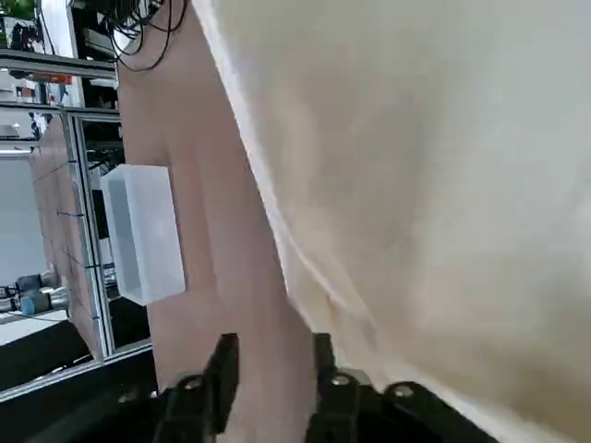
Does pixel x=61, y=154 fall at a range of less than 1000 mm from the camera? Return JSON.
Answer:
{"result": false}
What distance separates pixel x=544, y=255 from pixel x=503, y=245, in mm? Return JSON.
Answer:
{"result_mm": 28}
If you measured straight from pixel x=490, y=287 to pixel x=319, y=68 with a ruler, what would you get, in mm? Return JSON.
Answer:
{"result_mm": 233}
